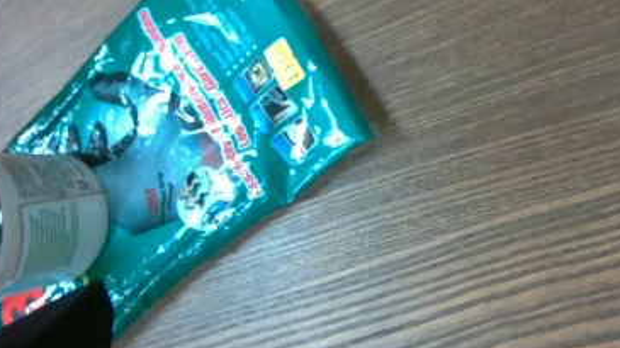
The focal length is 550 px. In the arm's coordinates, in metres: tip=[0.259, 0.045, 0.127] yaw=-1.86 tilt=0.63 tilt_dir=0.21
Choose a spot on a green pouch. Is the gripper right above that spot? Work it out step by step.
Green pouch: pixel (206, 112)
Going straight down, the gripper lands at: (489, 236)
Error right in the image ≈ -0.127 m
Error up in the image ≈ 0.053 m
Image right, in the arm's axes = (cos(yaw), sin(yaw)) = (cos(-1.86), sin(-1.86)) = (-0.285, -0.958)
Image up, in the arm's axes = (-sin(yaw), cos(yaw)) = (0.958, -0.285)
Move = error right · image right + error up · image up = -0.127 · (-0.285, -0.958) + 0.053 · (0.958, -0.285) = (0.087, 0.107) m
New position = tip + move = (0.259, 0.045) + (0.087, 0.107) = (0.346, 0.152) m
Length of the move = √(0.087² + 0.107²) = 0.138 m
Lined up (within 0.02 m)? 0.138 ≥ 0.02, so no
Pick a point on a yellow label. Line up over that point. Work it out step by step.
Yellow label: pixel (282, 60)
Going straight down, the gripper lands at: (489, 236)
Error right in the image ≈ -0.086 m
Error up in the image ≈ 0.075 m
Image right, in the arm's axes = (cos(yaw), sin(yaw)) = (cos(-1.86), sin(-1.86)) = (-0.285, -0.958)
Image up, in the arm's axes = (-sin(yaw), cos(yaw)) = (0.958, -0.285)
Move = error right · image right + error up · image up = -0.086 · (-0.285, -0.958) + 0.075 · (0.958, -0.285) = (0.096, 0.061) m
New position = tip + move = (0.259, 0.045) + (0.096, 0.061) = (0.355, 0.106) m
Length of the move = √(0.096² + 0.061²) = 0.114 m
Lined up to begin with (within 0.02 m)? 0.114 ≥ 0.02, so no
